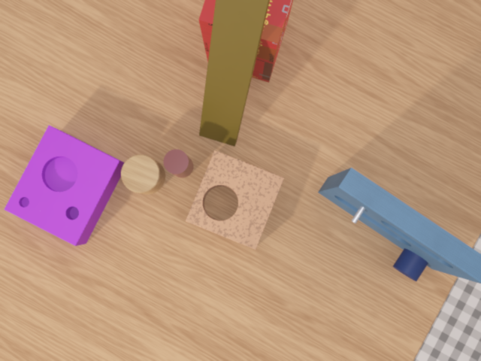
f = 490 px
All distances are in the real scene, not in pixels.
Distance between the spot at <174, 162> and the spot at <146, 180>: 3.7cm
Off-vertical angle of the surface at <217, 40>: 29 degrees
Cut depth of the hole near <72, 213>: 1.3cm
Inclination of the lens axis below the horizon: 86 degrees
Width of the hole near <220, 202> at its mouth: 3.8cm
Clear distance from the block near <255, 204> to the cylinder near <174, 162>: 1.6cm
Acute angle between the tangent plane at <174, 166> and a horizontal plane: 0 degrees
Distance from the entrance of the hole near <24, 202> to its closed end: 0.6cm
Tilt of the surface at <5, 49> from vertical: 90 degrees
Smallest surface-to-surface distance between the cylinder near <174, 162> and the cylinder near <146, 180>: 0.7cm
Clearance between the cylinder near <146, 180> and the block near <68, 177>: 0.7cm
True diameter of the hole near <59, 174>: 3.7cm
